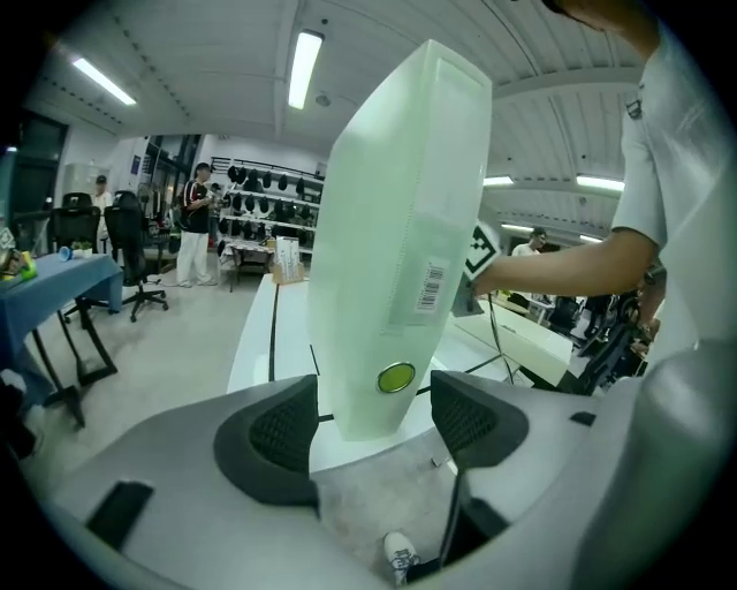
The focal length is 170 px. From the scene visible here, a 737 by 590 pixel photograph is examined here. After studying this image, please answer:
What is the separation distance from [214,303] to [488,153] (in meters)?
4.46

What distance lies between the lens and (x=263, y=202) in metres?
2.32

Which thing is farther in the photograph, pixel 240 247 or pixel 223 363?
pixel 240 247

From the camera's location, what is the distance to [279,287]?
463mm

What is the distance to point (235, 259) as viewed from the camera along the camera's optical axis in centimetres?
194.2

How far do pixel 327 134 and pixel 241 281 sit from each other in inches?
122.31

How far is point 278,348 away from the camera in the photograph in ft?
0.77

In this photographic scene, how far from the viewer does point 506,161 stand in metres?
2.03

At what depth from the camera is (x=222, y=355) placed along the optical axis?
1.07 meters

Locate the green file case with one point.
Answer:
[403,229]

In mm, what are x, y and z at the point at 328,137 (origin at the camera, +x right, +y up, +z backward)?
(-827, 3013, -2721)

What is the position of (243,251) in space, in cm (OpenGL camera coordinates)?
(-196.6, 60.3, -230.9)

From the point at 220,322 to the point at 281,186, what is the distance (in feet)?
7.31

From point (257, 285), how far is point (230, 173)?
1.81m

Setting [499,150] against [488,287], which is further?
[499,150]

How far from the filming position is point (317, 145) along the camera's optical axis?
285.2 centimetres

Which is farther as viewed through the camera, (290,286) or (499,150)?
(499,150)

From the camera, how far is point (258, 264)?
235.1cm
